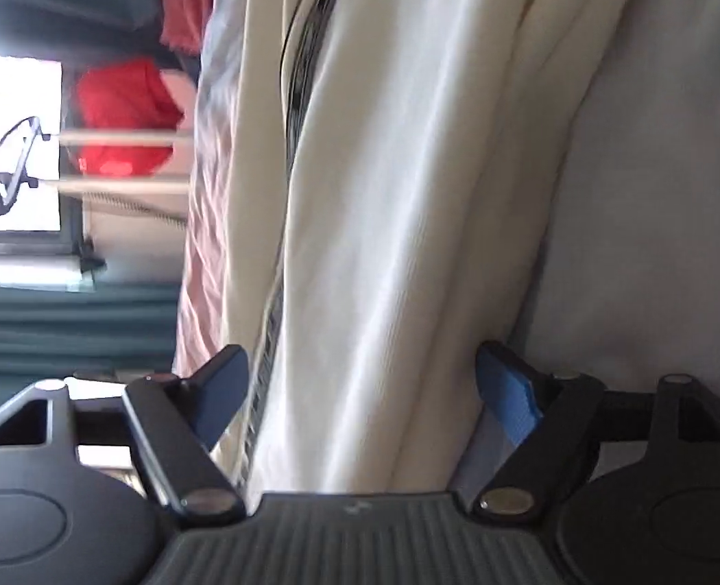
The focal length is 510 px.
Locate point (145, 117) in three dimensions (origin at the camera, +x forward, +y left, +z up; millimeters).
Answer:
(1118, 529, 416)

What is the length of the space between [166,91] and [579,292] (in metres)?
1.208

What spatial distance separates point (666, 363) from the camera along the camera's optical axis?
10.2 centimetres

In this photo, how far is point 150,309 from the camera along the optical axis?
1763 mm

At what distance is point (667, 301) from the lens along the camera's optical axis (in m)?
0.101

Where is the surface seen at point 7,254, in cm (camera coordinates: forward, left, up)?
(160.1, 133.3, 10.5)

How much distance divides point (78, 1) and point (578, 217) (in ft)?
4.891

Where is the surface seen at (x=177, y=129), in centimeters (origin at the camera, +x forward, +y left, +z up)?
(119.0, 46.4, 40.5)

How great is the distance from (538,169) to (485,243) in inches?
0.95

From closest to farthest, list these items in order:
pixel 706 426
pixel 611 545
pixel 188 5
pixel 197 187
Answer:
1. pixel 611 545
2. pixel 706 426
3. pixel 197 187
4. pixel 188 5

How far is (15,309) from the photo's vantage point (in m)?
1.548

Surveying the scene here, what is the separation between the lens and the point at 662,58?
94 millimetres

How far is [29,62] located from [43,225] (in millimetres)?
679

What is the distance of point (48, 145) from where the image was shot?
1075mm

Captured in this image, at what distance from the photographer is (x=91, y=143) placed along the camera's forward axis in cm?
110.3

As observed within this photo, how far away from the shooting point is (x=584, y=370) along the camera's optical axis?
0.124 m

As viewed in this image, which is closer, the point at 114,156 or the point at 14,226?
the point at 114,156

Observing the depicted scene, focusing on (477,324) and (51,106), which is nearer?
(477,324)

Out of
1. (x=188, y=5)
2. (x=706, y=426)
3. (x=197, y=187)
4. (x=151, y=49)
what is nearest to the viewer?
(x=706, y=426)

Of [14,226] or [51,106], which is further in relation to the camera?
[14,226]

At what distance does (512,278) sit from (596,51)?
0.065 meters

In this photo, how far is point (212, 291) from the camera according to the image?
49.2 cm

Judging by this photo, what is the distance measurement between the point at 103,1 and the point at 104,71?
335mm
